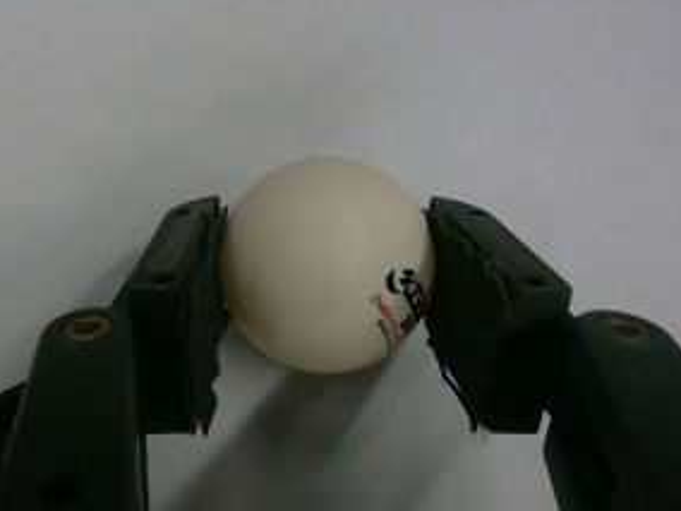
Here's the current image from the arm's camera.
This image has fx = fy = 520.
What gripper opening do I need for the white ping-pong ball at (x=324, y=265)? Report lengths in millimeters. Roughly is fine. Number only.
=> 33
